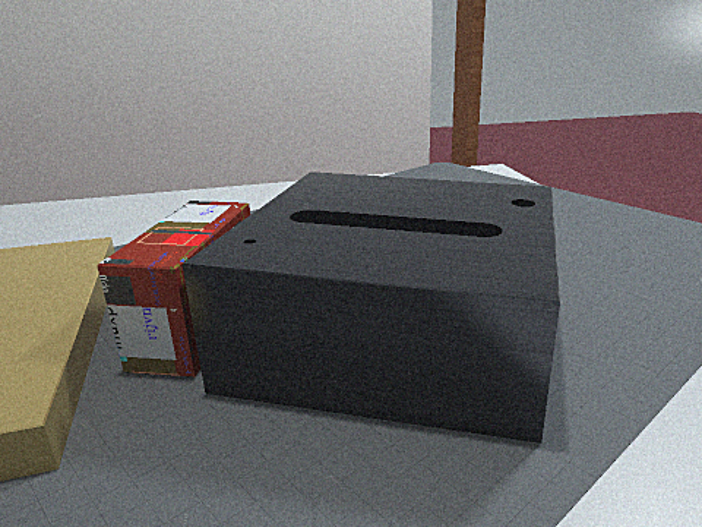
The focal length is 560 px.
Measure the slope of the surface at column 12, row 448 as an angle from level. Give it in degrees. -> 90
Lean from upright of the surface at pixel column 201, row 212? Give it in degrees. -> 90
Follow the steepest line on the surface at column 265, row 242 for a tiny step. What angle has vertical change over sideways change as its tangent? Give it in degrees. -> 0
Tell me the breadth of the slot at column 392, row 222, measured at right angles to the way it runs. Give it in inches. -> 0.6
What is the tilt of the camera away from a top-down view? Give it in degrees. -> 65
